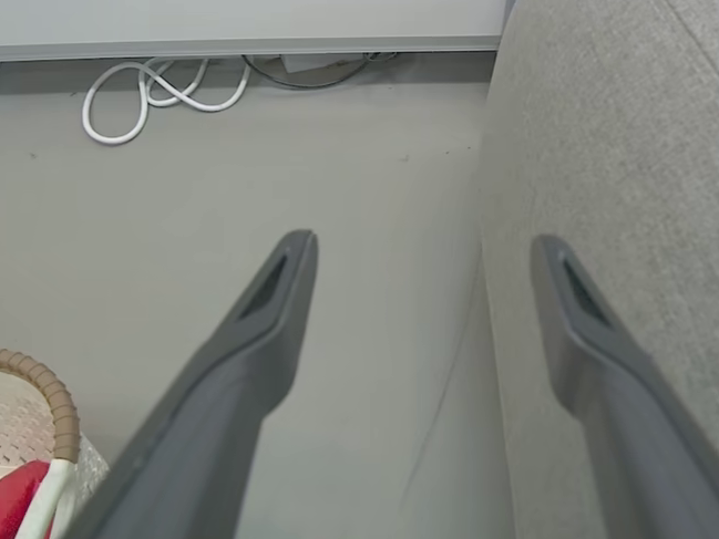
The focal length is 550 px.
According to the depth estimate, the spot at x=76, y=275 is 55.4 centimeters from the camera.
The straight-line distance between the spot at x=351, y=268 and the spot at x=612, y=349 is 46.6 centimeters.
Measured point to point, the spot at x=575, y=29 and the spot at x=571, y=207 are 8.6 centimeters apart.
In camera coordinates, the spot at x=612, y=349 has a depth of 7.2 centimeters.
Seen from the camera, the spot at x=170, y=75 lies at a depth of 73.3 centimeters.
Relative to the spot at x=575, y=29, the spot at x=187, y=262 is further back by 33.3 centimeters.
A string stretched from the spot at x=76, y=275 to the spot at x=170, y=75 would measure 31.7 centimeters.
